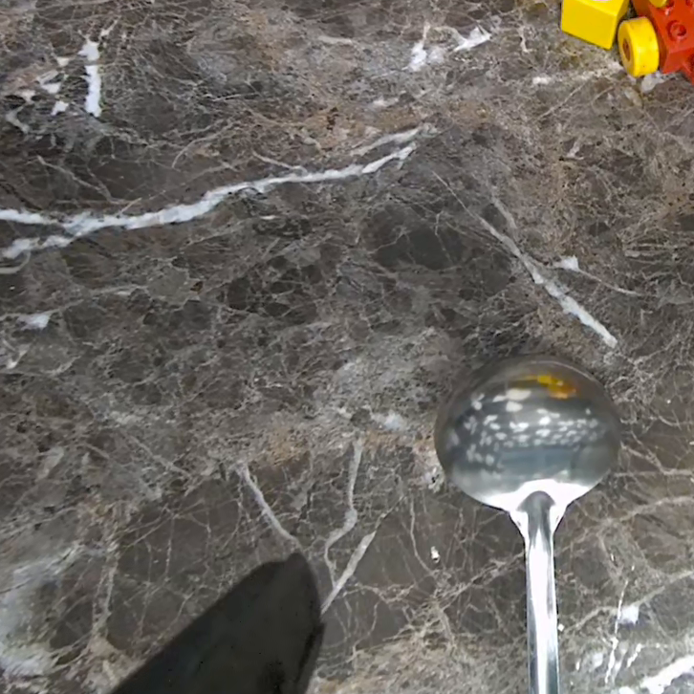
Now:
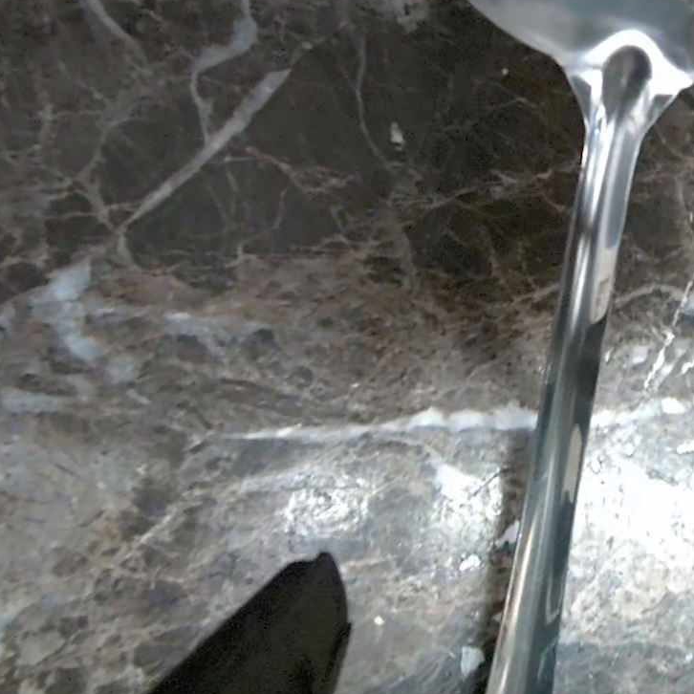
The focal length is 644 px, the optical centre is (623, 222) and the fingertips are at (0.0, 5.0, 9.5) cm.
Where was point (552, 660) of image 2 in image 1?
out of view
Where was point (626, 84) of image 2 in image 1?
[541, 510]
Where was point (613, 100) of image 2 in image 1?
[536, 521]
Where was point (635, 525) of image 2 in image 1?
out of view
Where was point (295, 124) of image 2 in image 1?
[380, 562]
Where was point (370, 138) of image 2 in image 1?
[420, 559]
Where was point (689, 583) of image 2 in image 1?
out of view
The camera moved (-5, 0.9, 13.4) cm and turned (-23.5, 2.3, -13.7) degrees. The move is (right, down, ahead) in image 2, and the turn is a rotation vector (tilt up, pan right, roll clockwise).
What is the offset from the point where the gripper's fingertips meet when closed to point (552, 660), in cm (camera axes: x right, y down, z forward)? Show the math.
In image 1: out of view, so can't triangulate
Depth by eye: about 15.2 cm
Right of the camera: about -1.7 cm
Down from the camera: about 9.7 cm
From the fingertips = (right, down, depth) - fingertips = (-1.7, 9.7, 15.2) - (0.0, 5.0, 9.5) = (-1.7, 4.7, 5.7) cm
Between the fingers? no
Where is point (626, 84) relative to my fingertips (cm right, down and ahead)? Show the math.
In image 1: (541, 510)
Lens distortion: small
With the camera's turn undone = (541, 510) rotated by (23.5, -2.3, 13.7) degrees = (491, 204)
Disparity in x = 491 - 626 = -135 px
Pixels from centre = 491 - 623 = -132 px
Depth = (focal length * move right - pixels from centre * move ahead) / disparity = (644 * (-5) - (-132) * 13.4) / (-135) = (-3220 - (-1768.8)) / (-135) = -1451.2 / (-135) = 10.7 cm
Right of the camera: about 0.1 cm
Down from the camera: about -2.1 cm
From the fingertips = (right, down, depth) - fingertips = (0.1, -2.1, 10.7) - (0.0, 5.0, 9.5) = (0.1, -7.1, 1.2) cm
Between the fingers? no
